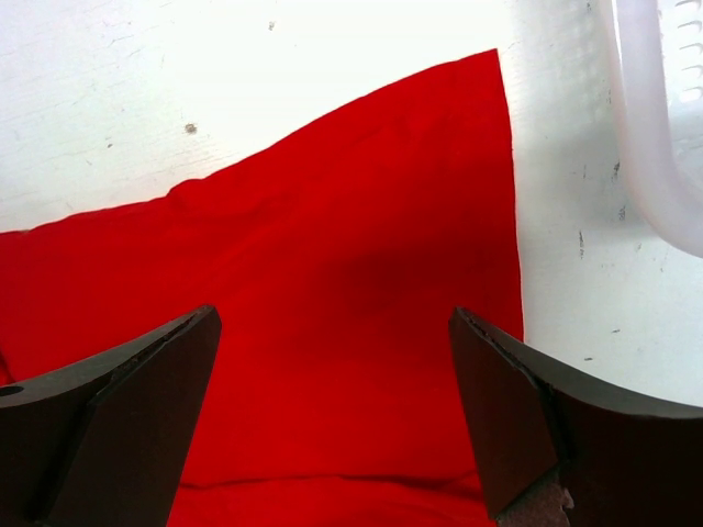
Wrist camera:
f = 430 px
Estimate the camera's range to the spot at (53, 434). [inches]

Roughly 2.7 inches from the viewpoint.

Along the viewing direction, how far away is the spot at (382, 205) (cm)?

24.2 centimetres or so.

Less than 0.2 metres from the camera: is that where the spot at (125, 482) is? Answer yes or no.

Yes.

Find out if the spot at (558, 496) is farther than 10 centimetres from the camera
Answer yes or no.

No.

